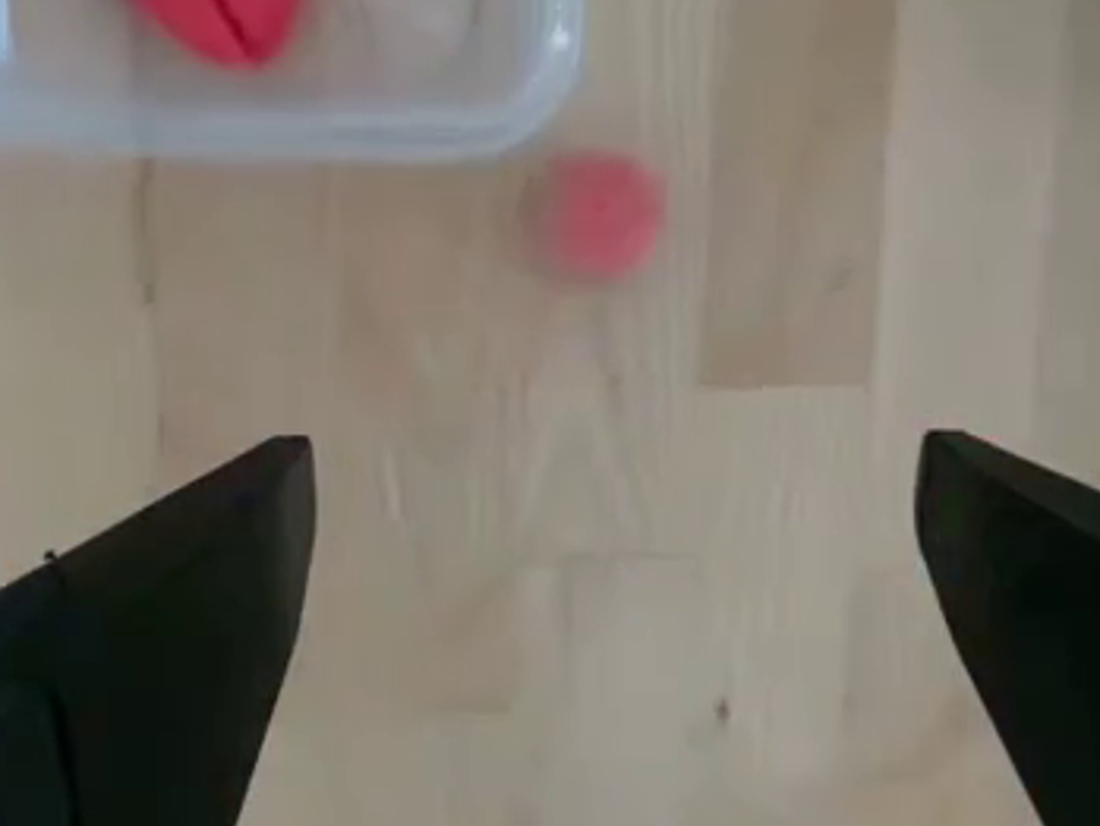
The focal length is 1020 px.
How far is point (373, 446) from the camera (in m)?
0.263
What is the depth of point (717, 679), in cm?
28.2
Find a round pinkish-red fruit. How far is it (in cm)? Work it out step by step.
Location: (597, 215)
Edges: (600, 152), (600, 279)
Span in pixels = 279 − 152 = 127 px
True span ≈ 3.2 cm
Depth = focal length × true span ÷ span in pixels = 1020 × 3.2 ÷ 127 = 25.7 cm
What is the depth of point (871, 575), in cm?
28.2
